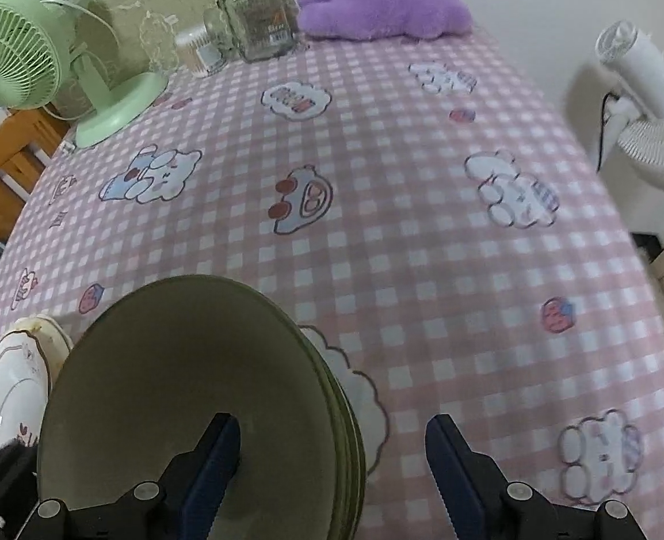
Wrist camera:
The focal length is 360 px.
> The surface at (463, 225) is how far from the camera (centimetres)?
Its depth is about 22.8 centimetres.
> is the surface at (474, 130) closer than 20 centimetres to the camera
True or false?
false
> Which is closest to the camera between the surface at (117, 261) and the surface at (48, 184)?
That's the surface at (117, 261).
